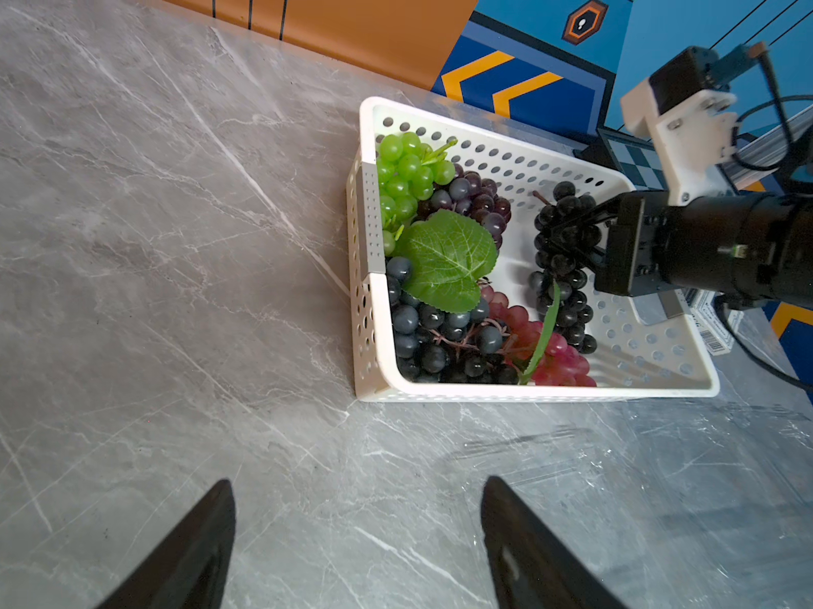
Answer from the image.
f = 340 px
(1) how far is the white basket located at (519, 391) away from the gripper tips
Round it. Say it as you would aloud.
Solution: fourteen centimetres
